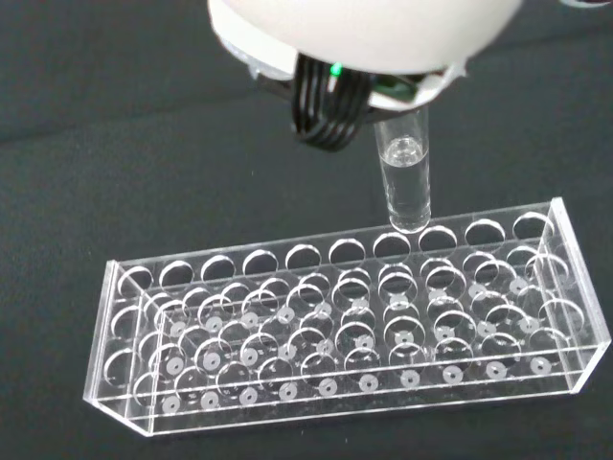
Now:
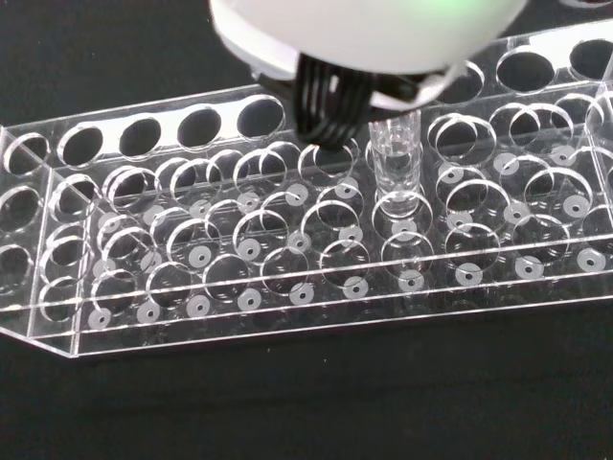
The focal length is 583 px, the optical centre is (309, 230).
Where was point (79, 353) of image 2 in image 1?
[154, 432]
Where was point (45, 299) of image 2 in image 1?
[137, 390]
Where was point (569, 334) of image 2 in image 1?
[527, 421]
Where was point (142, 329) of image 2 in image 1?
[203, 413]
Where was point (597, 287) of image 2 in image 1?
[547, 386]
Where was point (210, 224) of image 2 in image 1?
[257, 332]
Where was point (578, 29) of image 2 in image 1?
[519, 208]
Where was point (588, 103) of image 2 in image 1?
[533, 254]
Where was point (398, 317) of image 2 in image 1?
[401, 407]
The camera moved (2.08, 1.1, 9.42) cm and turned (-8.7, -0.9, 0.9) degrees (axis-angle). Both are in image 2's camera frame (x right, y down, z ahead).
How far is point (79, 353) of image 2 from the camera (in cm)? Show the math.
Same point in image 1: (154, 432)
Lens distortion: small
Without the rotation = (154, 432) rotated by (8.7, 0.9, -0.9) degrees = (172, 339)
Shift in x = 172 − 79 = 93 px
Pixels from centre = 172 − 309 = -137 px
Depth = (focal length × move right − pixels from centre × move ahead) / shift = (583 × 2.08 − (-137) × 9.42) / 93 = (1212.64 − (-1290.54)) / 93 = 2503.18 / 93 = 26.9 cm
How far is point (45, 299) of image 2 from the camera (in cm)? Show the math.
Same point in image 1: (137, 390)
Lens distortion: small
Without the rotation = (137, 390) rotated by (8.7, 0.9, -0.9) degrees = (154, 300)
Shift in x = 154 − 45 = 109 px
Pixels from centre = 154 − 309 = -155 px
Depth = (focal length × move right − pixels from centre × move ahead) / shift = (583 × 2.08 − (-155) × 9.42) / 109 = (1212.64 − (-1460.1)) / 109 = 2672.74 / 109 = 24.5 cm
